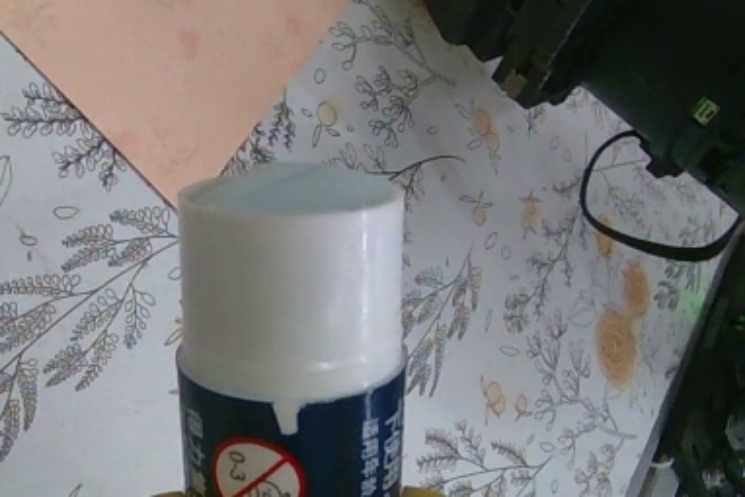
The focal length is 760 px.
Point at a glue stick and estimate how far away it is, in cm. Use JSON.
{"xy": [293, 248], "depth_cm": 6.8}
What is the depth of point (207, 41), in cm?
23.6
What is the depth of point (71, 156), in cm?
20.4
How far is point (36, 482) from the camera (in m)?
0.186
